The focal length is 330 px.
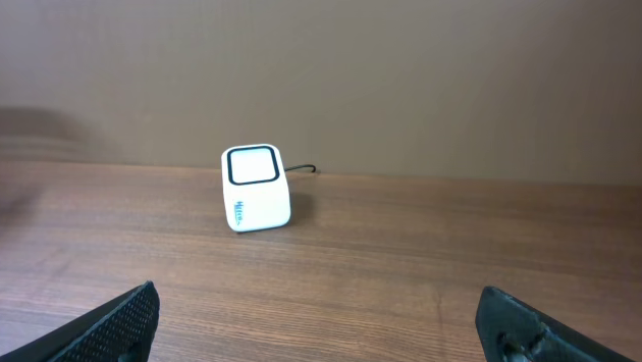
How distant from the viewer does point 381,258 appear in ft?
1.374

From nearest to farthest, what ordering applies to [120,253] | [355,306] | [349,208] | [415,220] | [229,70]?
[355,306], [120,253], [415,220], [349,208], [229,70]

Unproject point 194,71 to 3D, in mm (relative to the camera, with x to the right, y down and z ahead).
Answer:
(-234, -201, 605)

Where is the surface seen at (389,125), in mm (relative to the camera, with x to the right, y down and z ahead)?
(124, -99, 597)

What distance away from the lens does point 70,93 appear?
0.660 meters

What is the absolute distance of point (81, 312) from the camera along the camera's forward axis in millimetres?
343

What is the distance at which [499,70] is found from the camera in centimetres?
53.2

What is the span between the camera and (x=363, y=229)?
0.477 meters

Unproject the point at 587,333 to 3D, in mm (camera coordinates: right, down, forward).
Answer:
(253, 145, 314)

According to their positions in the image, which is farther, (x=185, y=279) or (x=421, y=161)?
(x=421, y=161)

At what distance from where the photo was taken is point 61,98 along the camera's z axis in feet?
2.192

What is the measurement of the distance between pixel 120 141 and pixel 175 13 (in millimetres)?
299

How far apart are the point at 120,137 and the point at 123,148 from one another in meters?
0.025

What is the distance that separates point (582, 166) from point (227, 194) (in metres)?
0.604

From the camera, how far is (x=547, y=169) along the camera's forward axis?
592 mm

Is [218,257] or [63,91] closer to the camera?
[218,257]

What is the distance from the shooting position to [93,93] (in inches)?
25.73

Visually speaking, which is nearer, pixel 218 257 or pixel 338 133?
pixel 218 257

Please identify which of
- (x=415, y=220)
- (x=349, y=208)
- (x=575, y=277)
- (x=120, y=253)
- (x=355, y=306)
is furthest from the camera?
(x=349, y=208)

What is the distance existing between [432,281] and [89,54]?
0.713 meters

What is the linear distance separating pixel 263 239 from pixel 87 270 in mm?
219

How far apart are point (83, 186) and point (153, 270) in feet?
1.148

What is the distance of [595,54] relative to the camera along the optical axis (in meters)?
0.503
